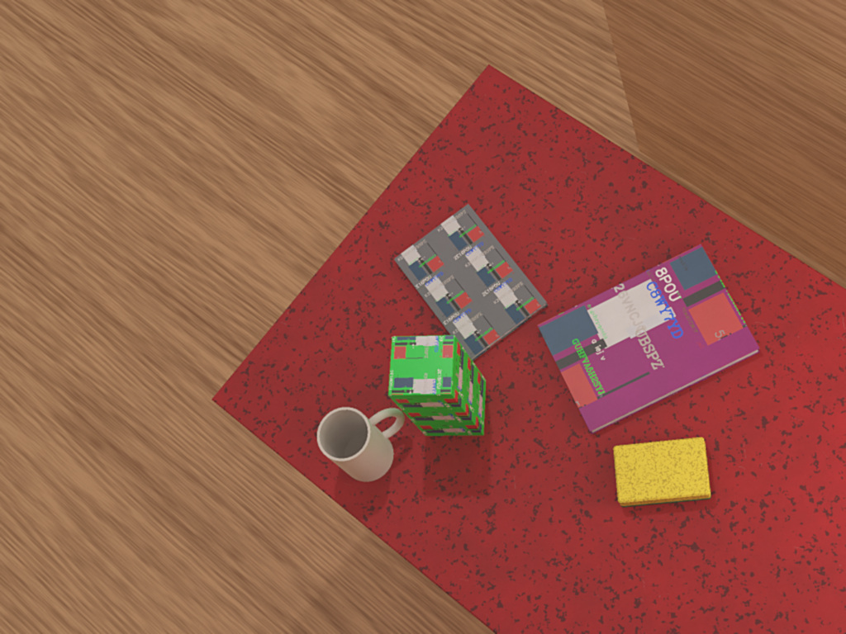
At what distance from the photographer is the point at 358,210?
2.785 m

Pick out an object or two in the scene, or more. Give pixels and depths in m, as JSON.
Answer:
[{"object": "sponge", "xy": [662, 472], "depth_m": 1.758}, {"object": "mug", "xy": [352, 436], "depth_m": 1.887}]

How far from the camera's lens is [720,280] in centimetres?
183.2

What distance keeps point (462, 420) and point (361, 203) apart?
41.79 inches

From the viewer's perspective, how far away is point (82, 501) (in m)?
2.723

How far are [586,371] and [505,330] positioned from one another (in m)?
0.119

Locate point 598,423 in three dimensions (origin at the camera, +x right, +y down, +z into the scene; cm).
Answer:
(21.2, 12.9, 180.9)

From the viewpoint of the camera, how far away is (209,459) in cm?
269.0

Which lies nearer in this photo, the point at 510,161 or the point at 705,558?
the point at 705,558

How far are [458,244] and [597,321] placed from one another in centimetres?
21.4

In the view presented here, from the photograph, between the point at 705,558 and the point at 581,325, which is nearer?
the point at 705,558

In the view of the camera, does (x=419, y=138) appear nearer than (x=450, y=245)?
No

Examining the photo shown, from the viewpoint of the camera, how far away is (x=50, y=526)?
2.722 m

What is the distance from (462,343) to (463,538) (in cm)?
24.8

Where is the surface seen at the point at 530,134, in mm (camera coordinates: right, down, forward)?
(143, -241, 1978)

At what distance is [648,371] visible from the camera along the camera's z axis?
1816mm

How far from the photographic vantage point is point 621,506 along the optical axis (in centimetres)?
178.0

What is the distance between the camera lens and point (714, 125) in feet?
7.640
